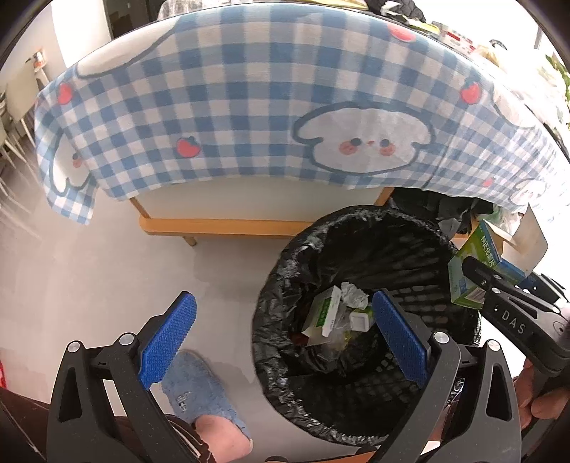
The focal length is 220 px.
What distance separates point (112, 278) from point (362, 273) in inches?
24.27

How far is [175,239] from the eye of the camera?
0.510m

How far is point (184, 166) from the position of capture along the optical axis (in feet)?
0.626

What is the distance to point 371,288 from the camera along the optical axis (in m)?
0.383

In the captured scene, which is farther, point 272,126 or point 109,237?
point 109,237

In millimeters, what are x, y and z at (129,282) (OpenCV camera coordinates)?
(-397, 126, 457)

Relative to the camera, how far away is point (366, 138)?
6.29 inches

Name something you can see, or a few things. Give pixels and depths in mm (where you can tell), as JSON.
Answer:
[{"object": "blue fuzzy slipper", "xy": [199, 388], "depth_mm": 310}, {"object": "pale floor", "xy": [89, 277]}, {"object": "crumpled white tissue", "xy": [352, 294], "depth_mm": 402}, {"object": "white-and-green medicine box", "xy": [322, 315], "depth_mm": 362}, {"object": "trash bin", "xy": [281, 285], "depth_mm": 205}]

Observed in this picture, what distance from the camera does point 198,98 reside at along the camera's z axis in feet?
0.421

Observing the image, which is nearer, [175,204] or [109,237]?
[175,204]

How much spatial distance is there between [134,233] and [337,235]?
0.548 meters

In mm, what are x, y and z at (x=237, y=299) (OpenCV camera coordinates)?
(-98, 143, 457)

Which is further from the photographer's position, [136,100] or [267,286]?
[267,286]

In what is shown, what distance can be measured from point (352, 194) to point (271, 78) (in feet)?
0.653

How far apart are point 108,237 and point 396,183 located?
28.19 inches

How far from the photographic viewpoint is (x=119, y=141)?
0.147m

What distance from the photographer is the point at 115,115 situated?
124 millimetres

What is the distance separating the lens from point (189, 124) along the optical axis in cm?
14.9
